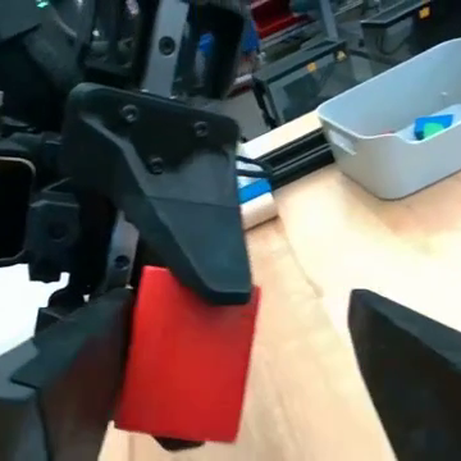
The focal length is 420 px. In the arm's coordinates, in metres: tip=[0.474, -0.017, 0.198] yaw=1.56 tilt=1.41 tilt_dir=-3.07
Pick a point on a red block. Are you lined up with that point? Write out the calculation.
Red block: pixel (192, 337)
Where the gripper would land if lowered vertically: (243, 303)
Gap right in the picture ≈ -0.011 m
Gap up in the picture ≈ -0.014 m
Picture right, in the arm's axes = (cos(yaw), sin(yaw)) = (cos(1.56), sin(1.56)) = (0.011, 1.000)
Picture up, in the arm's axes = (-sin(yaw), cos(yaw)) = (-1.000, 0.011)
Move = gap right × picture right + gap up × picture up = -0.011 × (0.011, 1.000) + (-0.014) × (-1.000, 0.011) = (0.014, -0.011) m
Goal = tip + move = (0.474, -0.017) + (0.014, -0.011) = (0.488, -0.028) m
Distance to move = √(0.014² + (-0.011)²) = 0.018 m
Lined up (within 0.02 m)? 0.018 < 0.02, so yes
